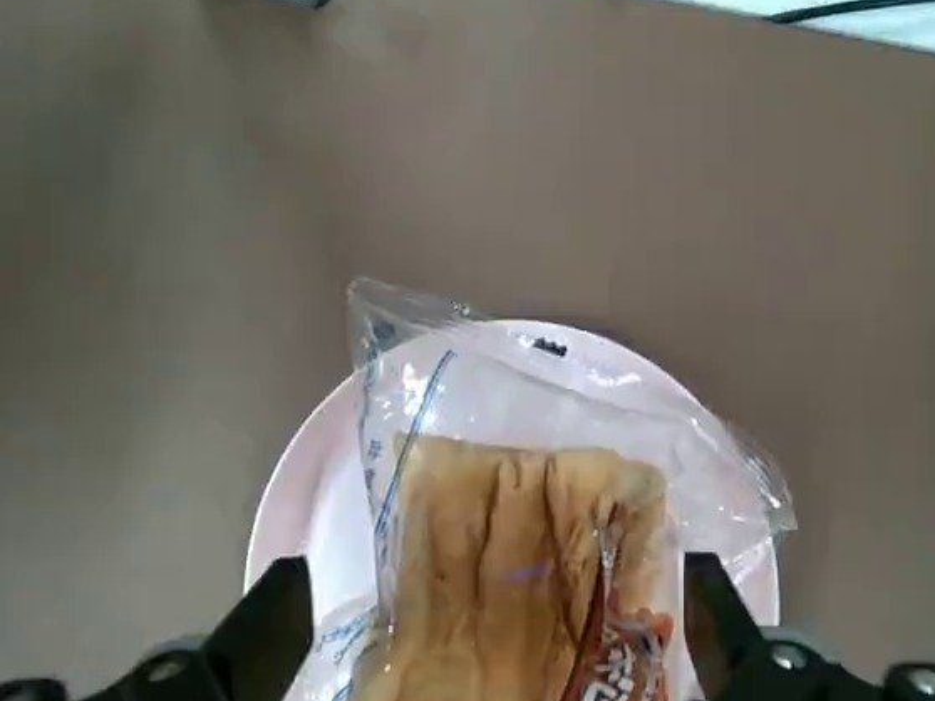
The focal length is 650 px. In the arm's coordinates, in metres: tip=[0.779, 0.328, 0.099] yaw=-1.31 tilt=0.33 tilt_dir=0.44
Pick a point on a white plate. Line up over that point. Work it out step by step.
White plate: at (310, 500)
Going straight down, the gripper lands at: (508, 554)
Error right in the image ≈ -0.082 m
Error up in the image ≈ 0.010 m
Image right, in the arm's axes = (cos(yaw), sin(yaw)) = (cos(-1.31), sin(-1.31)) = (0.258, -0.966)
Image up, in the arm's axes = (-sin(yaw), cos(yaw)) = (0.966, 0.258)
Move = error right × image right + error up × image up = -0.082 × (0.258, -0.966) + 0.010 × (0.966, 0.258) = (-0.011, 0.082) m
New position = tip + move = (0.779, 0.328) + (-0.011, 0.082) = (0.768, 0.410) m
Distance to move = √((-0.011)² + 0.082²) = 0.083 m
Lined up already (within 0.02 m)? 0.083 ≥ 0.02, so no
